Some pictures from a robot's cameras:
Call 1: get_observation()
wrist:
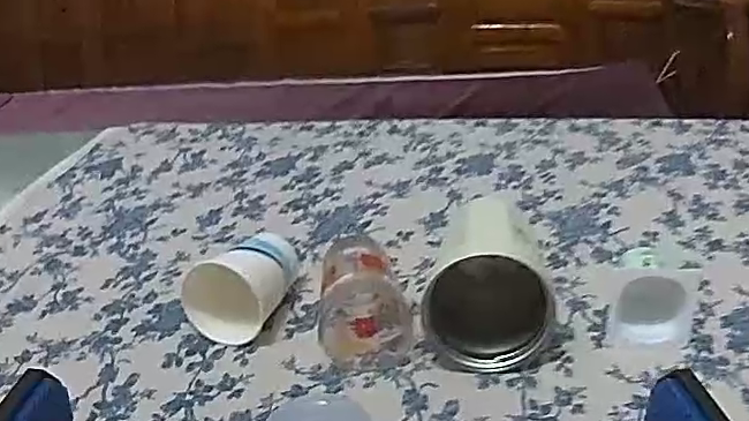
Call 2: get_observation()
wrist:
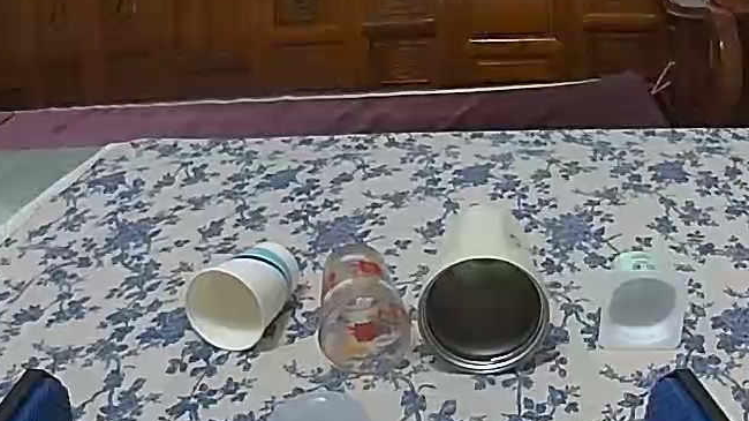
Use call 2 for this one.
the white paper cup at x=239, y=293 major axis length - 10 centimetres
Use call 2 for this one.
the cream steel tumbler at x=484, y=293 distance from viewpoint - 51 centimetres
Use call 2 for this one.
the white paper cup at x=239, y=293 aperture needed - 6 centimetres
